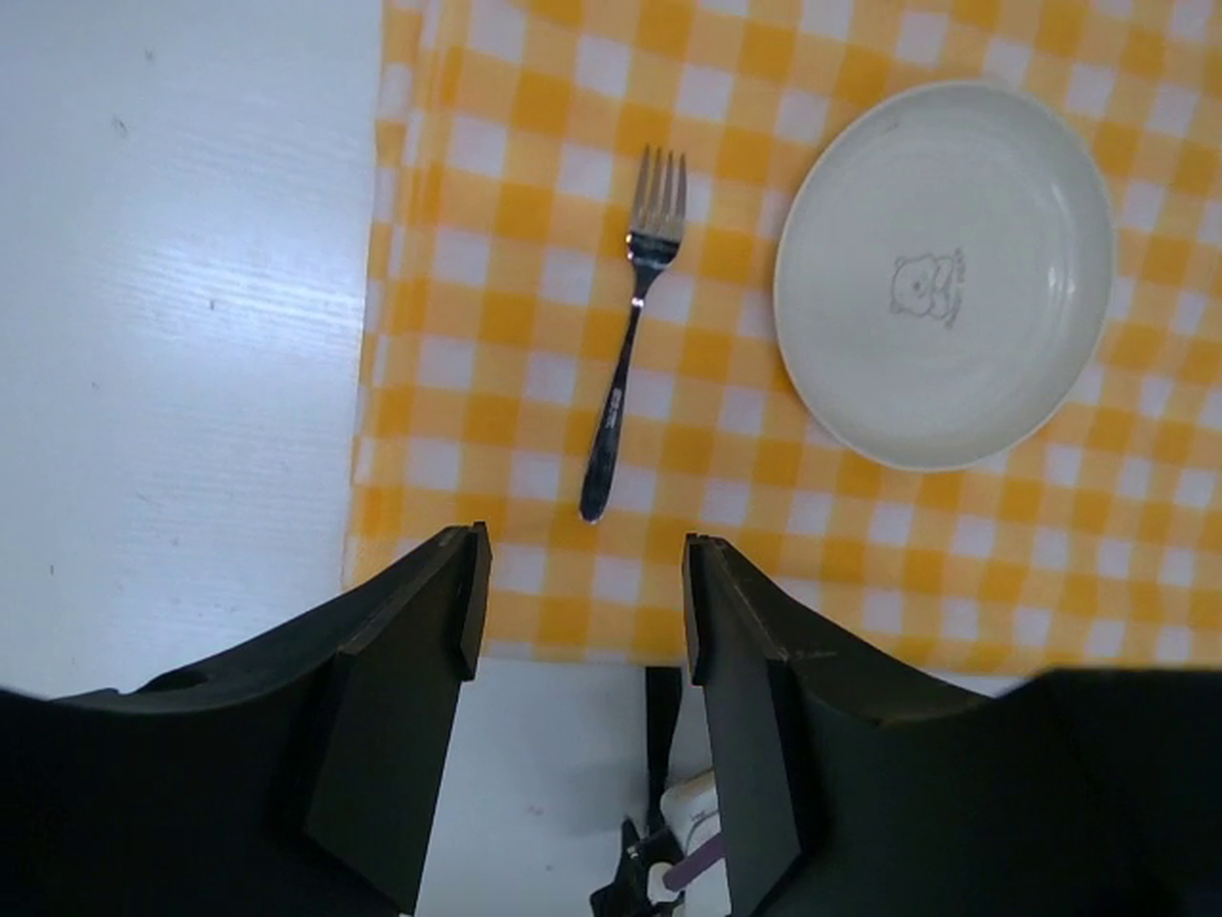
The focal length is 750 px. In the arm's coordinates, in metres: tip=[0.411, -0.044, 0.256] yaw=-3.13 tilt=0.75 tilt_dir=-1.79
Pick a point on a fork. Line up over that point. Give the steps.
Fork: pixel (629, 354)
Where the gripper would land: (502, 426)
Error right in the image ~ 0.063 m
Error up in the image ~ 0.036 m
Image right, in the arm's axes = (cos(yaw), sin(yaw)) = (cos(-3.13), sin(-3.13)) = (-1.000, -0.012)
Image up, in the arm's axes = (-sin(yaw), cos(yaw)) = (0.012, -1.000)
Move = error right * image right + error up * image up = 0.063 * (-1.000, -0.012) + 0.036 * (0.012, -1.000) = (-0.063, -0.037) m
Goal = tip + move = (0.411, -0.044) + (-0.063, -0.037) = (0.348, -0.081) m
Distance to move = sqrt((-0.063)**2 + (-0.037)**2) = 0.073 m
Lined up already (within 0.02 m)? 0.073 >= 0.02, so no
